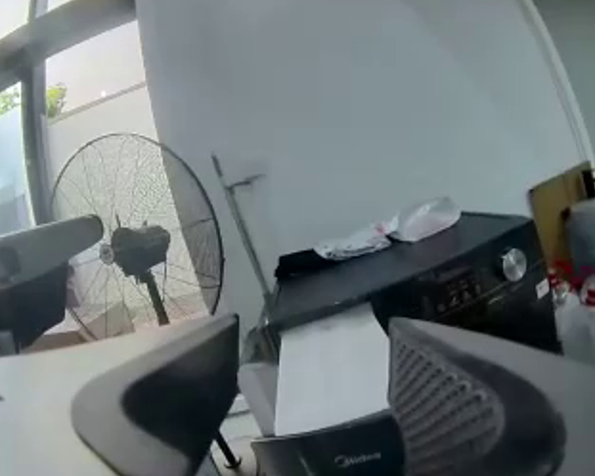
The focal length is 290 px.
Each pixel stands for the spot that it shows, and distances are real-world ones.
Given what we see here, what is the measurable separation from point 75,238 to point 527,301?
72.3cm

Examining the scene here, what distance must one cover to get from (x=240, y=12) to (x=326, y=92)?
596mm

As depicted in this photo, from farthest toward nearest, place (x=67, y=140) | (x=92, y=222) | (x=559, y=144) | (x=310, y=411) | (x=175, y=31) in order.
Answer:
(x=67, y=140), (x=559, y=144), (x=175, y=31), (x=310, y=411), (x=92, y=222)

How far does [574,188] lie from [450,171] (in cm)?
89.4

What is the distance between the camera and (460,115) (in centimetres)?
122.5

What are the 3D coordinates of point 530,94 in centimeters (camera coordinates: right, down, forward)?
(135.5, -78.0, 123.6)

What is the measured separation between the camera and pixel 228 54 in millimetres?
1144

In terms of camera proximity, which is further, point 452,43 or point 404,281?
point 452,43

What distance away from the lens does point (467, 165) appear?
1253 mm

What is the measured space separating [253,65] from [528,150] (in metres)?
1.528

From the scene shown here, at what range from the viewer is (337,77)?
1177 millimetres

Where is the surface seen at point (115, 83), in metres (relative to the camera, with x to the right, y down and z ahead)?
(-1.113, -0.876, 1.432)

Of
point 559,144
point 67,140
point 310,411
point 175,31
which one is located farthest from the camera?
point 67,140

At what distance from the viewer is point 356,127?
3.957ft

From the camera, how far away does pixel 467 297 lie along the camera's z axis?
1.649ft

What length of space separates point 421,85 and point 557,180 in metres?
0.987

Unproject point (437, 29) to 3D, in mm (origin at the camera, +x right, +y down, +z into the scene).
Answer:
(736, -1078, 1171)

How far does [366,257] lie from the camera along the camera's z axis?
0.744 m

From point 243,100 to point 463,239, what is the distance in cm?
104.5

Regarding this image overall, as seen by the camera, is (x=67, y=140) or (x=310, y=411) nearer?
(x=310, y=411)

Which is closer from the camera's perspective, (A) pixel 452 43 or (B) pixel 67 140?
(A) pixel 452 43

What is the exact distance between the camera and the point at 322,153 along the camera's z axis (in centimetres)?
121.0

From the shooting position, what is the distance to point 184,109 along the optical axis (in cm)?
116.5
